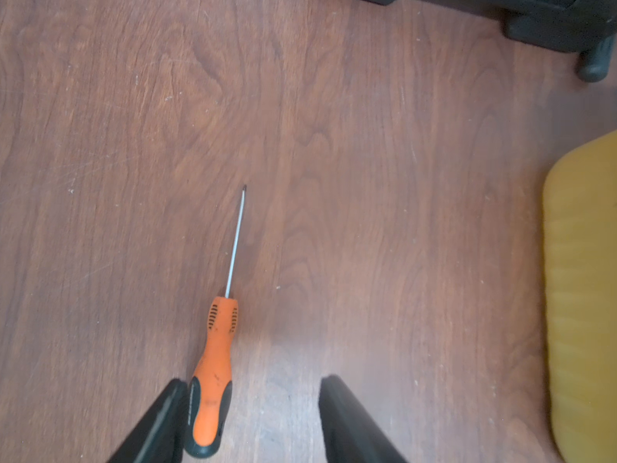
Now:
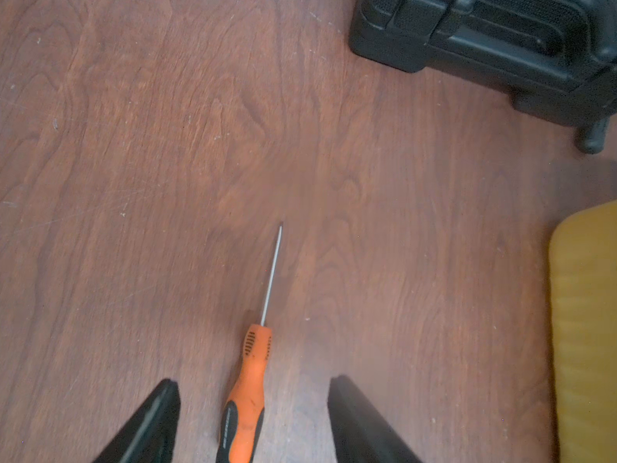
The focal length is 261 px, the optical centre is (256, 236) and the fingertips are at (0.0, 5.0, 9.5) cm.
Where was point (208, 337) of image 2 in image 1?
[172, 313]
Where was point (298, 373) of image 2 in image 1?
[269, 344]
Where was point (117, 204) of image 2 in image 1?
[64, 180]
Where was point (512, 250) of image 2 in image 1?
[501, 197]
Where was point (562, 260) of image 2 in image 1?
[557, 202]
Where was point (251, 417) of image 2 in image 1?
[215, 391]
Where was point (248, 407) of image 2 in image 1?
[211, 382]
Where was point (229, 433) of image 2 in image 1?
[193, 410]
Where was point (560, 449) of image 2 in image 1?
[552, 402]
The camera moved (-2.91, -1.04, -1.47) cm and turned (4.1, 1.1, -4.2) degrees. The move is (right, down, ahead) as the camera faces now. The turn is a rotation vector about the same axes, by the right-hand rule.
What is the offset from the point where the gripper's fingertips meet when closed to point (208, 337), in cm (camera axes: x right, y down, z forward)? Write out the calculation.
In image 1: (172, 313)
Lens distortion: small
With the camera's turn undone = (172, 313) rotated by (-4.1, -1.1, 4.2) degrees = (158, 328)
Parallax in x = 158 - 208 = -50 px
Pixels from centre = 158 - 256 = -98 px
Depth = (focal length · move right - pixels from centre · move ahead) / parallax = (261 · (-2.91) - (-98) · (-1.47)) / (-50) = (-759.51 - 144.06) / (-50) = -903.57 / (-50) = 18.1 cm
Right of the camera ≈ -3.3 cm
Down from the camera ≈ 6.5 cm
From the fingertips = (right, down, depth) - fingertips = (-3.3, 6.5, 18.1) - (0.0, 5.0, 9.5) = (-3.3, 1.5, 8.6) cm
Between the fingers? no
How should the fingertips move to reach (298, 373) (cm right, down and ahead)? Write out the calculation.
In image 1: (269, 344)
Lens distortion: small
With the camera's turn undone = (269, 344) rotated by (-4.1, -1.1, 4.2) degrees = (255, 367)
Parallax in x = 255 - 298 = -43 px
Pixels from centre = 255 - 256 = -1 px
Depth = (focal length · move right - pixels from centre · move ahead) / parallax = (261 · (-2.91) - (-1) · (-1.47)) / (-43) = (-759.51 - 1.47) / (-43) = -760.98 / (-43) = 17.7 cm
Right of the camera ≈ 2.8 cm
Down from the camera ≈ 8.7 cm
From the fingertips = (right, down, depth) - fingertips = (2.8, 8.7, 17.7) - (0.0, 5.0, 9.5) = (2.8, 3.7, 8.2) cm
Between the fingers? no
